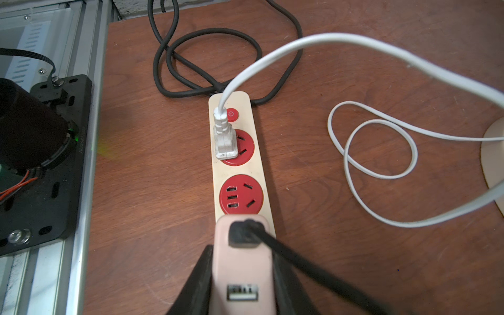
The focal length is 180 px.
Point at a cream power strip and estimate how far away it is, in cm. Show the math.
Pixel: (260, 175)
Edge pixels: (212, 169), (261, 161)
Size in the image = sqrt((261 - 212)^2 + (169 - 161)^2) = 50 px
Physical size ≈ 4.4 cm
Distance from the camera = focal length * physical size / size in the image = 180 * 4.4 / 50 = 15.8 cm
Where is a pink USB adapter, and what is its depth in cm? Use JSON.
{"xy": [243, 269], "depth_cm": 7.3}
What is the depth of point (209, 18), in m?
0.290
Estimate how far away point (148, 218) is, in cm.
16.6
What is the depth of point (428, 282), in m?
0.142
